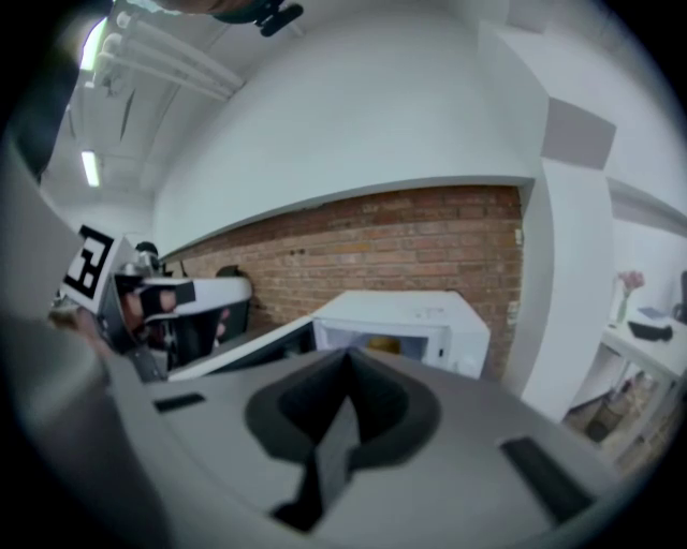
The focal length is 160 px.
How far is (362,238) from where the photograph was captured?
0.729 m

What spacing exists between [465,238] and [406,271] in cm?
28.4

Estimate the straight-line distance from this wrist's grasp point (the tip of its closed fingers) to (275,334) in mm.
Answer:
287

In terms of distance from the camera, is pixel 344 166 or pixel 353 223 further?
pixel 353 223

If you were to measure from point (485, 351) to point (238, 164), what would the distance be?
4.712 feet

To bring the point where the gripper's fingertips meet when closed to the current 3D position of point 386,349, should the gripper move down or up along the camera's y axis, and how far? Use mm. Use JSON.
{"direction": "down", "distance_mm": 237}

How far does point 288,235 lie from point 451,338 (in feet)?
2.906

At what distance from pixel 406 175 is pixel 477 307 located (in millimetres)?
609

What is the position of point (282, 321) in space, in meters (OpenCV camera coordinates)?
(-0.416, 0.333, 0.994)

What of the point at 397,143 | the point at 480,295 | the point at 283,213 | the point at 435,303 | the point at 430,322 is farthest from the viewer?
the point at 283,213

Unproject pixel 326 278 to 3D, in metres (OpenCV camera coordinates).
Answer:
(-0.100, 0.040, 0.826)

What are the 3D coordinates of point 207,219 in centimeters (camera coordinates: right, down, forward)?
(-111.5, -41.3, 103.6)

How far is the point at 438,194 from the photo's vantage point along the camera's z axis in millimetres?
581

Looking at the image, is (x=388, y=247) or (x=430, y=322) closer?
(x=430, y=322)

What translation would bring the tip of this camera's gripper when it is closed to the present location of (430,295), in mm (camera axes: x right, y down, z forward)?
(293, 32, 402)

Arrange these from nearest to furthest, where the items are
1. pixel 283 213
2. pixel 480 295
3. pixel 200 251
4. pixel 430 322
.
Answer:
1. pixel 430 322
2. pixel 480 295
3. pixel 283 213
4. pixel 200 251

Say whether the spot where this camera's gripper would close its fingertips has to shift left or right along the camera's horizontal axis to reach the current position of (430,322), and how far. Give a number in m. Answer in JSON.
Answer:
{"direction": "right", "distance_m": 0.196}

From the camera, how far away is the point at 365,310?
449 mm

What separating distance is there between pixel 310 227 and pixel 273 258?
33.8 centimetres

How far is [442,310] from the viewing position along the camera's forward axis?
0.378 m

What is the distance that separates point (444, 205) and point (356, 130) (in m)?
0.479

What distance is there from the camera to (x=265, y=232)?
957 millimetres

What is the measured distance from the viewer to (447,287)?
617 millimetres

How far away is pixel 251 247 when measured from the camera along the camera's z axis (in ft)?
3.379

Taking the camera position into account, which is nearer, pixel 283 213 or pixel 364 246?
pixel 364 246

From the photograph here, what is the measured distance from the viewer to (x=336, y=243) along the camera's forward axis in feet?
2.561

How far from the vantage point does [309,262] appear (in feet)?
2.804
